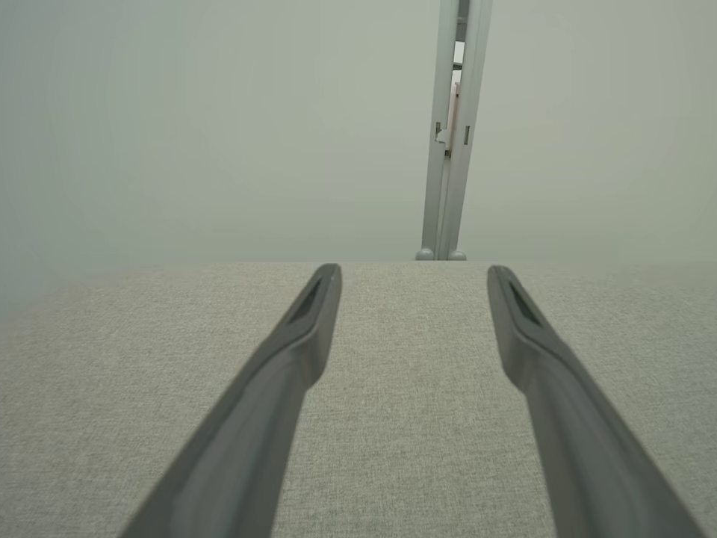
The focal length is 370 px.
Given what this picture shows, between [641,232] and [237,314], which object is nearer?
[237,314]

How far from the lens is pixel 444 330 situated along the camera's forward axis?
13.00 inches

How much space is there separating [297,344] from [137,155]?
0.762m

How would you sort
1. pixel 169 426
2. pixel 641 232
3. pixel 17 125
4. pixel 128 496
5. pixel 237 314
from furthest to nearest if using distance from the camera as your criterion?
pixel 641 232 > pixel 17 125 > pixel 237 314 > pixel 169 426 > pixel 128 496

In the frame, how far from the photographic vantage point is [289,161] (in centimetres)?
70.6

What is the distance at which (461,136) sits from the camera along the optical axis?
677mm

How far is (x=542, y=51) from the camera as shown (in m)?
0.601

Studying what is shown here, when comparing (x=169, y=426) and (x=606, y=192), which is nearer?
(x=169, y=426)

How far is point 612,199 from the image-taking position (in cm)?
73.0

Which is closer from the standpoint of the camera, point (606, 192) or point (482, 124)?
point (482, 124)

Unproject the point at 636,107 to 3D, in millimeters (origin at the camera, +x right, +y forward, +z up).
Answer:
(543, 640, 318)

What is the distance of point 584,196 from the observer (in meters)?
0.727

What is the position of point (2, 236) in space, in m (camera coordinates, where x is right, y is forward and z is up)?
(-0.695, 0.763, 0.064)

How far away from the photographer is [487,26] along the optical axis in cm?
58.7

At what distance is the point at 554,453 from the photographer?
0.207ft

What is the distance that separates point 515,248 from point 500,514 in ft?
2.216

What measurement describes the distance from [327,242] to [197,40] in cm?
41.5

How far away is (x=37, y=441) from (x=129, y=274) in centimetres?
23.6

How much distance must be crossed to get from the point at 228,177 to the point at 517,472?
680 mm

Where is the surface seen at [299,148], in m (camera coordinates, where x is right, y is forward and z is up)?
(-0.110, 0.695, 0.227)

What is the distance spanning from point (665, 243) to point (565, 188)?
12.62 inches

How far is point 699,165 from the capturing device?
2.267ft

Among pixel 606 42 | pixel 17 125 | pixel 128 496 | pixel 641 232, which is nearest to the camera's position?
pixel 128 496
